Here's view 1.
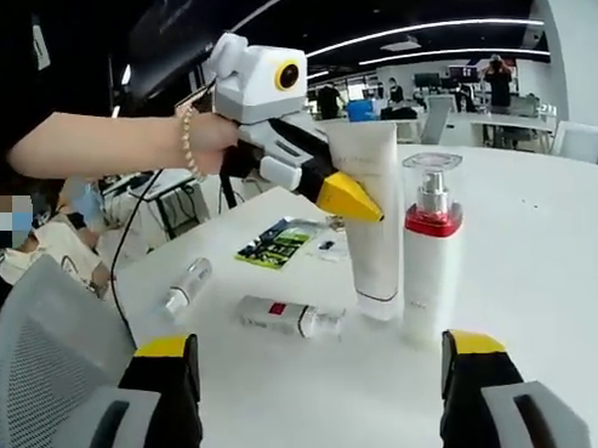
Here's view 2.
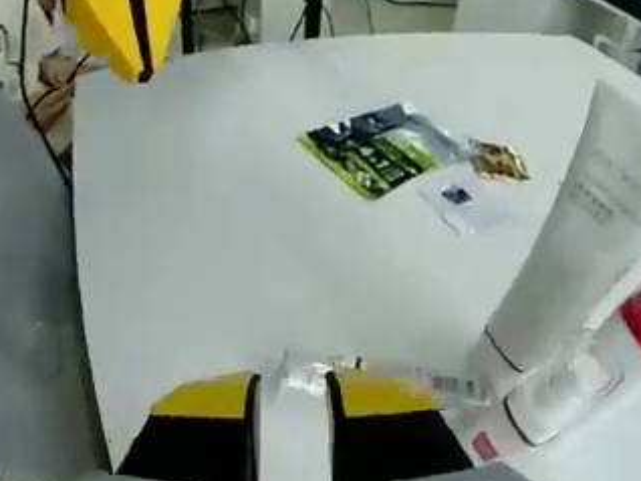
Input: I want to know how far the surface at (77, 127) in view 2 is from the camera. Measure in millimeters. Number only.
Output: 403
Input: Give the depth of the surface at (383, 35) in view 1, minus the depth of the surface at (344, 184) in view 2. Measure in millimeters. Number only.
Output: 3624
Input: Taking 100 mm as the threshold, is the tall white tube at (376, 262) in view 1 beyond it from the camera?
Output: yes
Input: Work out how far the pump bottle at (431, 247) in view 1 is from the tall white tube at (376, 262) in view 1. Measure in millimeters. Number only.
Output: 62
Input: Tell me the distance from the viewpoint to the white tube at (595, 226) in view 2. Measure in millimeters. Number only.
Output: 161
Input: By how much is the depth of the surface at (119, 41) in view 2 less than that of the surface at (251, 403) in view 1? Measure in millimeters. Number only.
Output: 67
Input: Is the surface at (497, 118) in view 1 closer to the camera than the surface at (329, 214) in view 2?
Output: no
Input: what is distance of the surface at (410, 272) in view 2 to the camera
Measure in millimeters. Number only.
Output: 314
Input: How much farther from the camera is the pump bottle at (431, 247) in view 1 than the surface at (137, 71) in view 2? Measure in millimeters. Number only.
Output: 30
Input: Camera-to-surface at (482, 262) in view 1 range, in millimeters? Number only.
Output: 272
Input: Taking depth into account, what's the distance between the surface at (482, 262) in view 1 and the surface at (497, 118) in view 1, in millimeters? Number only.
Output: 2686
